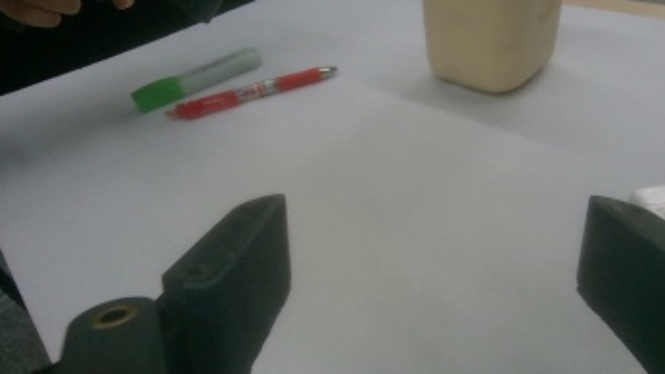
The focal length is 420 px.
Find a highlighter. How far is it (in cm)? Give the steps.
Location: (163, 91)
Opposite edges: (135, 102), (259, 56)
Size in pixels = √((259 - 135)² + (102 - 56)²) = 132 px
Physical size ≈ 11.5 cm
Distance = focal length × physical size / size in pixels = 420 × 11.5 / 132 = 36.6 cm
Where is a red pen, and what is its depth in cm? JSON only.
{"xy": [188, 110], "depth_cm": 34.1}
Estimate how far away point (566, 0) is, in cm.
49.8
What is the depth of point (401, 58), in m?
0.385
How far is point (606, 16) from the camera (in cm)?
40.5
